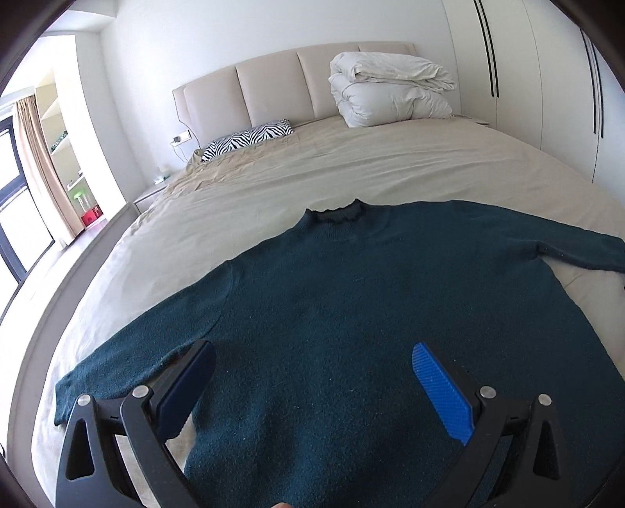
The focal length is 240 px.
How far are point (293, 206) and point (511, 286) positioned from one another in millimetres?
423

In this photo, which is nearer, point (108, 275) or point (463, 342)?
point (463, 342)

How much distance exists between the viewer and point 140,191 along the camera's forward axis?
1642 millimetres

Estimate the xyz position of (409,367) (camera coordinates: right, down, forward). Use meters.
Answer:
(0.089, 0.088, 0.194)

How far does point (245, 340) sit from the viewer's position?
25.6 cm

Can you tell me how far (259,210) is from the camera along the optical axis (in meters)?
0.515

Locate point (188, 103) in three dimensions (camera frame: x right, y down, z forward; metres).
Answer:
(-0.907, -1.229, 1.284)

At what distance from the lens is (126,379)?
0.233 meters

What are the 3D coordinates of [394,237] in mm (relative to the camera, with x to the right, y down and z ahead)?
(122, -48, 335)

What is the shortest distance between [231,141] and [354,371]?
1.521m

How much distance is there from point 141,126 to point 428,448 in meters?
2.438

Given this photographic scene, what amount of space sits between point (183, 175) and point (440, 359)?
146.2 centimetres

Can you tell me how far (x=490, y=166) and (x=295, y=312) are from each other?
2.063 ft

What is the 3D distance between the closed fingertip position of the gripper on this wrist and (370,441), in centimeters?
11.3

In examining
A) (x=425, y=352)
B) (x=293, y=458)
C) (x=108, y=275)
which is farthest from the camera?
(x=108, y=275)

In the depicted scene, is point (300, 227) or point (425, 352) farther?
point (300, 227)

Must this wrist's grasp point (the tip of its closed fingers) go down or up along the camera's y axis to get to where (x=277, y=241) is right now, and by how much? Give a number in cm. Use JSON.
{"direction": "up", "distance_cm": 8.1}

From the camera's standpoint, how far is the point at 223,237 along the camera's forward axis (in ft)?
1.520

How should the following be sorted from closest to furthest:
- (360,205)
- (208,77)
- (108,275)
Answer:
(360,205), (108,275), (208,77)

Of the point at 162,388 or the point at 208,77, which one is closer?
the point at 162,388

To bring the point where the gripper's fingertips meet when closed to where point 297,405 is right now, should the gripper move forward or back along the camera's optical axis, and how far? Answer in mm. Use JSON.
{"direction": "forward", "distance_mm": 61}

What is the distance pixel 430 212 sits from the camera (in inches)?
14.11

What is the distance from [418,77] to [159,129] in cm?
193.4

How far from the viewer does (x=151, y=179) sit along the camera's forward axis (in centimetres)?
173.3

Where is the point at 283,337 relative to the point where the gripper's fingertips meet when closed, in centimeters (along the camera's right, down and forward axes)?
(-3.0, 3.8, 12.0)

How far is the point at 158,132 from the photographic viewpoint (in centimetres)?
147.8

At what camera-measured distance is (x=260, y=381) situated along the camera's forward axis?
0.217m
